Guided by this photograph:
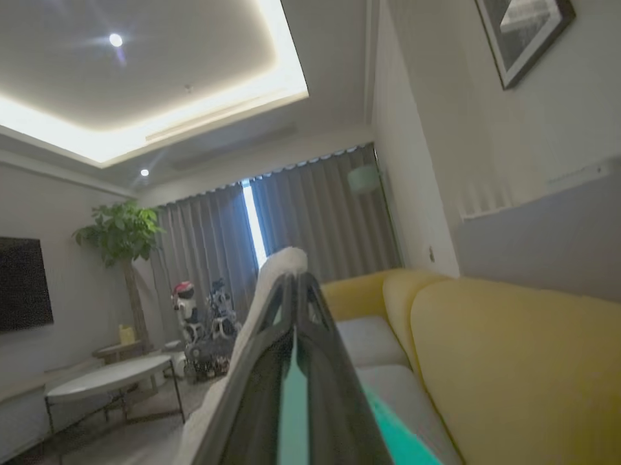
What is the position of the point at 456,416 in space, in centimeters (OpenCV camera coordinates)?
(37.0, 46.8, 78.4)

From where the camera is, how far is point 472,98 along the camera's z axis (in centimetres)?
169.1

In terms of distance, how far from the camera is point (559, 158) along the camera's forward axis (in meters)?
1.162

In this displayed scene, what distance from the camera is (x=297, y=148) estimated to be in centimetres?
386.0

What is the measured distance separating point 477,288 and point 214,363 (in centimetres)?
286.3

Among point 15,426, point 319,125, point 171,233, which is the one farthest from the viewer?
point 171,233

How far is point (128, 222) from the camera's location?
10.462 feet

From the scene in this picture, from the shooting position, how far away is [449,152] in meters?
1.674

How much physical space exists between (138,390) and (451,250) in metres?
2.997

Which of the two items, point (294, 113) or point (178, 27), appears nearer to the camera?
point (178, 27)

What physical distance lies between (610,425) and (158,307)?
434.6 cm

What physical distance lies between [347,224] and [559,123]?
2.645 meters

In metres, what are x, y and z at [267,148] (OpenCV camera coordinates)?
(-0.525, -1.007, 3.914)

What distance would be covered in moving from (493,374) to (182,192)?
408.4 centimetres

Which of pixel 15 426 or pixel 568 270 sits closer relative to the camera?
pixel 568 270

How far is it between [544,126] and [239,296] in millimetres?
3333

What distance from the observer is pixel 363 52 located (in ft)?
8.607

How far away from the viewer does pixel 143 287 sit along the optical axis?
374.0cm

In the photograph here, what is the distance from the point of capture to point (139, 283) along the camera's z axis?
3.563 m

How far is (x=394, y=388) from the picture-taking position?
3.633 ft

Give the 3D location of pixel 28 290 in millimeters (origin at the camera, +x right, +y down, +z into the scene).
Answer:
(-2218, 449, 2311)

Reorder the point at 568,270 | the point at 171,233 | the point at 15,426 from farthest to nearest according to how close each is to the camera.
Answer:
1. the point at 171,233
2. the point at 15,426
3. the point at 568,270

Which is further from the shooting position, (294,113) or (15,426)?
(294,113)
